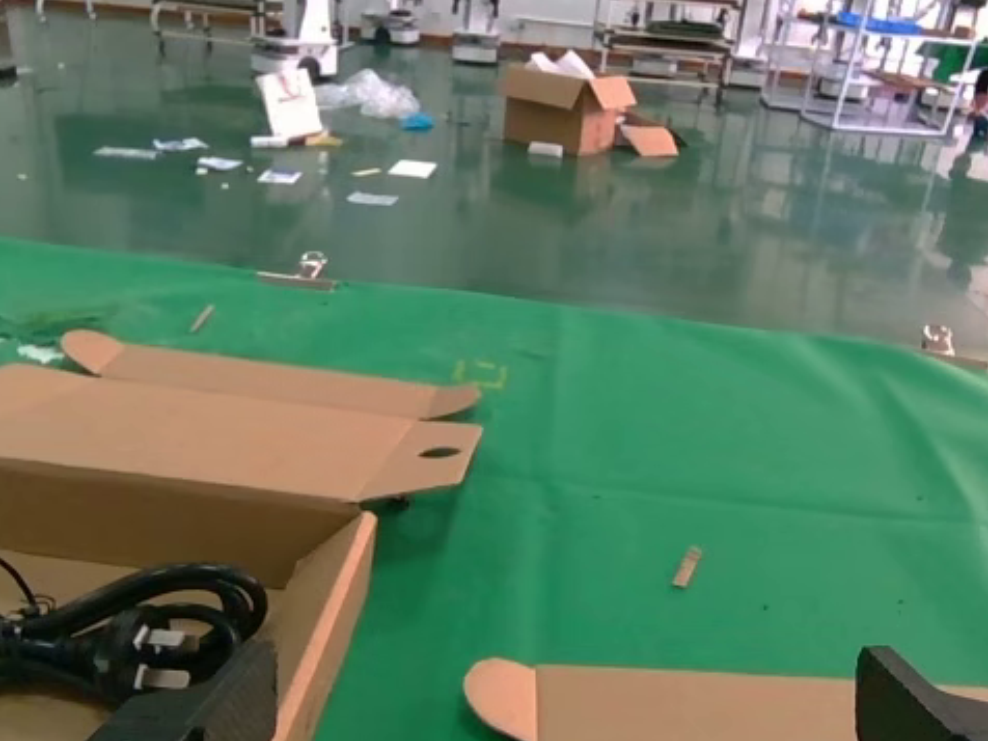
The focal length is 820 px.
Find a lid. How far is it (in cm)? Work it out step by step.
Position in the image: (106, 358)
Opposite edges: (63, 349), (470, 407)
Apparent size = sqrt((470 - 63)**2 + (407 - 349)**2) = 411 px
True size ~ 29.2 cm
Distance = focal length * true size / apparent size = 820 * 29.2 / 411 = 58.3 cm
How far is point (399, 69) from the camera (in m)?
5.509
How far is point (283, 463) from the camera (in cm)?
43.9
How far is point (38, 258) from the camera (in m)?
0.741
